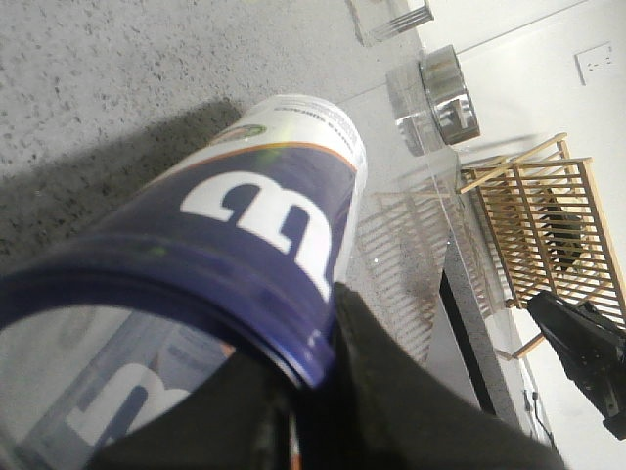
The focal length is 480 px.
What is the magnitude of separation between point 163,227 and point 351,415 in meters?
0.049

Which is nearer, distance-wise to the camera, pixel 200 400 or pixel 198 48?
pixel 200 400

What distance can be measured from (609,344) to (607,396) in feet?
0.144

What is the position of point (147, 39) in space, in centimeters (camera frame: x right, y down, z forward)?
(-7.6, -7.9, 22.1)

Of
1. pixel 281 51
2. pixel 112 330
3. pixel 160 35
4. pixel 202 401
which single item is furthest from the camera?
pixel 281 51

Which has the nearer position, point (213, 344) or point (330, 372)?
point (330, 372)

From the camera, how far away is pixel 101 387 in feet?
0.440

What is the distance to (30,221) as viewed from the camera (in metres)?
0.145

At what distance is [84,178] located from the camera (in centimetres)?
16.6

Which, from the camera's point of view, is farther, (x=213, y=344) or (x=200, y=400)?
(x=213, y=344)

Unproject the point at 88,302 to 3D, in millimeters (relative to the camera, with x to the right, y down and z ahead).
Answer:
(-38, 15, 81)

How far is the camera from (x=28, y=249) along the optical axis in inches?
5.61

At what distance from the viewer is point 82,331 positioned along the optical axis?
136mm

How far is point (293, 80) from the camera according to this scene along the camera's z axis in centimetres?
37.3

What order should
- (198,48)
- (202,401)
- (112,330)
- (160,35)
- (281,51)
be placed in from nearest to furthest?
(202,401), (112,330), (160,35), (198,48), (281,51)

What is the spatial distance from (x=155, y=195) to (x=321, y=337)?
1.97 inches

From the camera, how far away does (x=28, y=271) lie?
82mm

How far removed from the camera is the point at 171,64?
0.232 meters

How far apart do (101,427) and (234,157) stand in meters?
0.081

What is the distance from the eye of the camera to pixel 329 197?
0.136 meters

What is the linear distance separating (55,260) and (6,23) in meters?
0.113

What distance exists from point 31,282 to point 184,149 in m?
0.146

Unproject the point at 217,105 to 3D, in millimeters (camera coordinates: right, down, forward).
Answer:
(-52, -58, 260)
